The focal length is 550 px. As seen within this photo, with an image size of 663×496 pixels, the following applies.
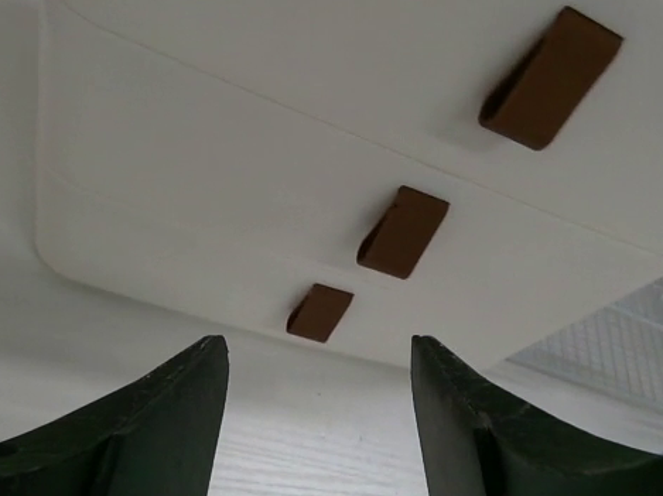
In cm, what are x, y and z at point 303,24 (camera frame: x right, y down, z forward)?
(-0.7, -5.9, 15.0)

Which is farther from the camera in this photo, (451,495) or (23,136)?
(23,136)

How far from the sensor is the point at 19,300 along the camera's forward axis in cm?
26.0

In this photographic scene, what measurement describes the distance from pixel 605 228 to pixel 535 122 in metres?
0.08

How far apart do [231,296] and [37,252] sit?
10.1 centimetres

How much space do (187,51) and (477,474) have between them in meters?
0.14

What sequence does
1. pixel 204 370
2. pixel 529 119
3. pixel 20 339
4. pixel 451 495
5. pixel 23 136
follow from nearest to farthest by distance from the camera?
pixel 451 495
pixel 204 370
pixel 529 119
pixel 20 339
pixel 23 136

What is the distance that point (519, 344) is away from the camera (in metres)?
0.30

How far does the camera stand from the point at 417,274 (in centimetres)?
24.3

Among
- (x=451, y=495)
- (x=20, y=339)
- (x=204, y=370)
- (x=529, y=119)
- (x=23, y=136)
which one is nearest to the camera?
(x=451, y=495)

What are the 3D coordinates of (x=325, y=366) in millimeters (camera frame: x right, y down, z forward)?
(-3, 68, 312)

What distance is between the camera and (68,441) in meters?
0.08

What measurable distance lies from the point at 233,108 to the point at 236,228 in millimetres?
60

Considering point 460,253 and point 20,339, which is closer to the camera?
point 460,253

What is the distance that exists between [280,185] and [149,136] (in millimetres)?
47

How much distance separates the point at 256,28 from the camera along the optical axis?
152 millimetres

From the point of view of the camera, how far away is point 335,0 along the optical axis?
0.14 m

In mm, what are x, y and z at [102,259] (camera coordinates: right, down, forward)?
(-103, 5, 250)

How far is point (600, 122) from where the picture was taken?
0.17m

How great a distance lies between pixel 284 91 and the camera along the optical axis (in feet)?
0.55

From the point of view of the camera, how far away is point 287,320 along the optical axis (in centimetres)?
28.2

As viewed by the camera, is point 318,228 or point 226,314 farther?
point 226,314

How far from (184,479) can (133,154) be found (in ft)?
0.41
